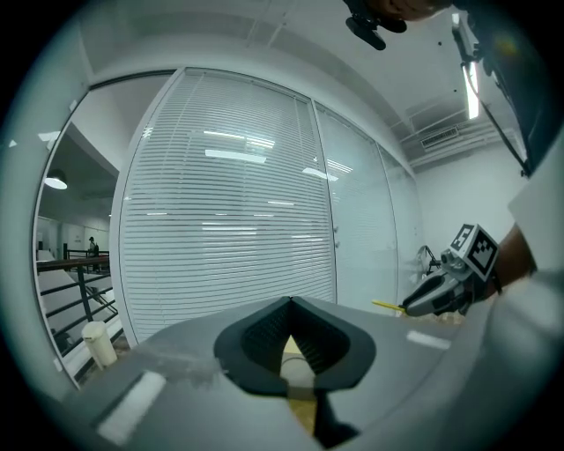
Is pixel (339, 280) further away from the camera than pixel (387, 193)? No
What's the 3D distance pixel (399, 241) to pixel (370, 305) (cm)? Round it. Digits only. 88
Estimate the depth separation of pixel (399, 241) relative to pixel (168, 229). In cm, please. Round it. Digits only. 86
Pixel (370, 305) — depth (cm)? Round it. Digits only. 94
hey which is further back, pixel (322, 213) or pixel (195, 243) pixel (322, 213)
dist pixel (168, 229) to pixel (339, 280) (cm)? Round it. Digits only. 96
